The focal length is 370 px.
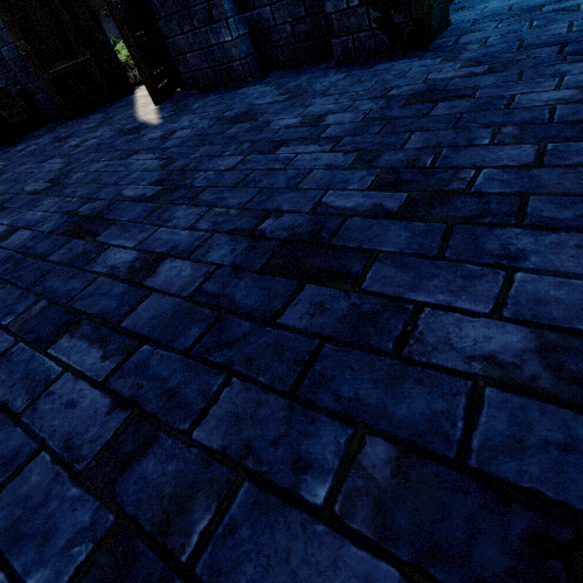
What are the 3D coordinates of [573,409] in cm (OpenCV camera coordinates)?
(52, 22, 71)

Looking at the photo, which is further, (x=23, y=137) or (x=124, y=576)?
(x=23, y=137)

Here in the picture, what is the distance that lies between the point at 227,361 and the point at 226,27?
388 centimetres

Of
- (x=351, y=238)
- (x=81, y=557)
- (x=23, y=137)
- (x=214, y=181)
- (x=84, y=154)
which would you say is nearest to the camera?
(x=81, y=557)

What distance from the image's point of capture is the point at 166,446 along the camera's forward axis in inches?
35.4

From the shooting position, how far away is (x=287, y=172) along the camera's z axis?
188 cm

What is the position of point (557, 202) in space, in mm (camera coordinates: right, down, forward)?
(818, -275, 1136)

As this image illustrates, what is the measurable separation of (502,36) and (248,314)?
294 cm

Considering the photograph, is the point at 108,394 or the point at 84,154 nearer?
the point at 108,394

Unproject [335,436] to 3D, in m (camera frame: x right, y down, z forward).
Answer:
(0.09, 0.30, 0.80)

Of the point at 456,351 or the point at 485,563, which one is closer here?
the point at 485,563

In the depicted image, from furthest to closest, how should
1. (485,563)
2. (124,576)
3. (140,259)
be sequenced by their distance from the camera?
1. (140,259)
2. (124,576)
3. (485,563)

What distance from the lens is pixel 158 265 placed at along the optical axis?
1542 mm

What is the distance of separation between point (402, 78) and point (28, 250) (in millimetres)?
2593

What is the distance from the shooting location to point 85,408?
1065 mm

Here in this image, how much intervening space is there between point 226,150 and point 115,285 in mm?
1315

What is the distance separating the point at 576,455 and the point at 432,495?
253 mm

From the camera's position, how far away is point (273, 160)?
2.05 metres

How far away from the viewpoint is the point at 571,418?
699 mm

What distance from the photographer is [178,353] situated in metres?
1.12

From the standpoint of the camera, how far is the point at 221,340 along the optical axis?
1.11 meters

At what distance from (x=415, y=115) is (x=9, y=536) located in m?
2.26

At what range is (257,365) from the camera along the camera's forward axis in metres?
1.00
